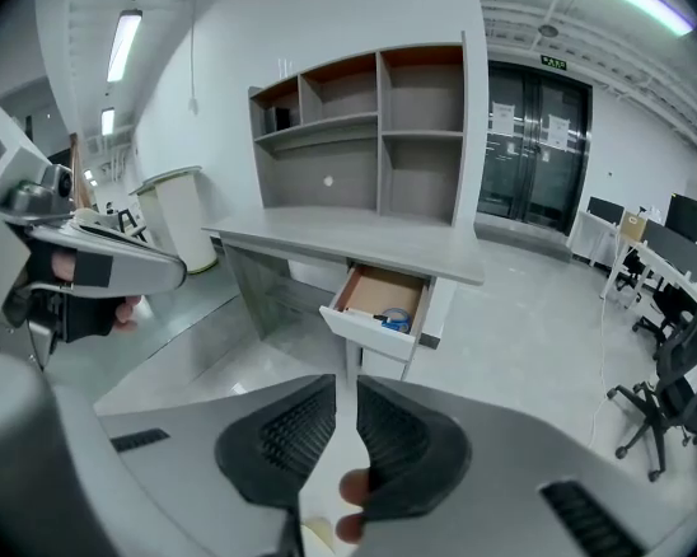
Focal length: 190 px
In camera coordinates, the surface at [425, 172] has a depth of 60.8 centimeters.
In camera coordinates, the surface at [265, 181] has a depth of 84.2 centimeters.
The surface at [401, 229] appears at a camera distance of 51.5 centimeters.
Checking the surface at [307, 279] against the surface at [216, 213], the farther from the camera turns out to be the surface at [216, 213].
